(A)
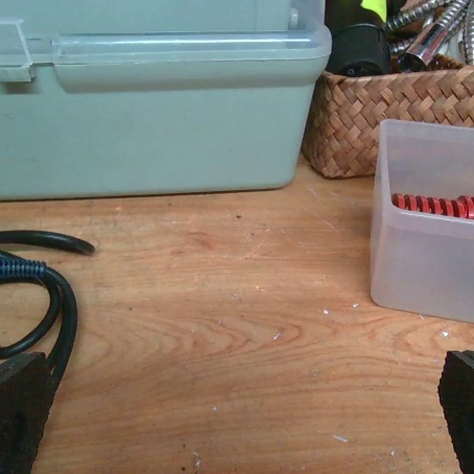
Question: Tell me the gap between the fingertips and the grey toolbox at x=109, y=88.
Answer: 21.1 cm

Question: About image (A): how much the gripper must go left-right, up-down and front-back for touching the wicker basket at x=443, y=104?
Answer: 15.1 cm to the right, 2.4 cm up and 25.0 cm forward

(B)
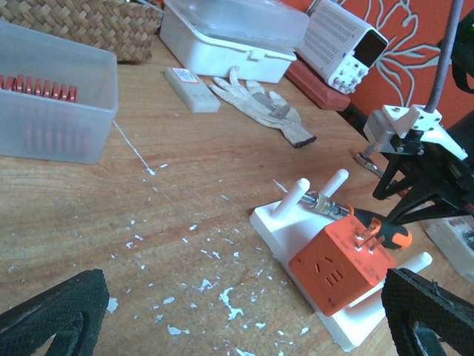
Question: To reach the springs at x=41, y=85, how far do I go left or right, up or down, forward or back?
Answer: 20.7 cm to the left, 3.4 cm up and 22.8 cm forward

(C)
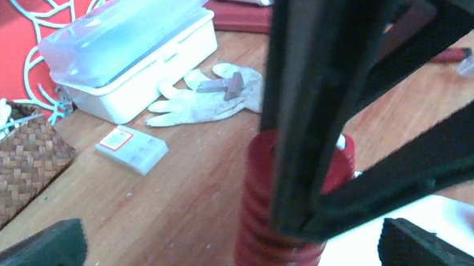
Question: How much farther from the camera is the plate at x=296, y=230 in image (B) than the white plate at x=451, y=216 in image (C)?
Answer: 7.7 cm

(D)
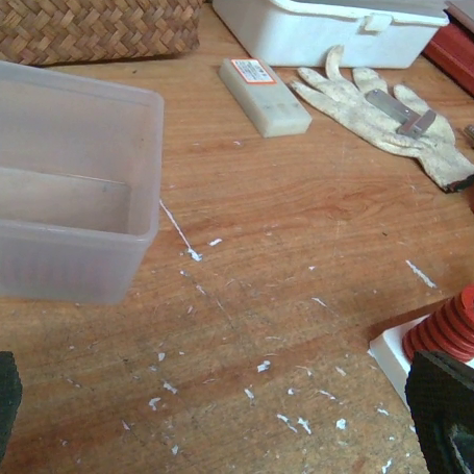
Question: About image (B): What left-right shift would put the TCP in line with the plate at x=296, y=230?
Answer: 5.8 cm to the right

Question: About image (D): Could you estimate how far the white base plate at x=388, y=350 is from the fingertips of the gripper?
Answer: 17.6 cm

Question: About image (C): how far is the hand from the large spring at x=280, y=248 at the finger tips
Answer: 1.6 cm

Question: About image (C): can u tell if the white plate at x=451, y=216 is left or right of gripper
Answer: right

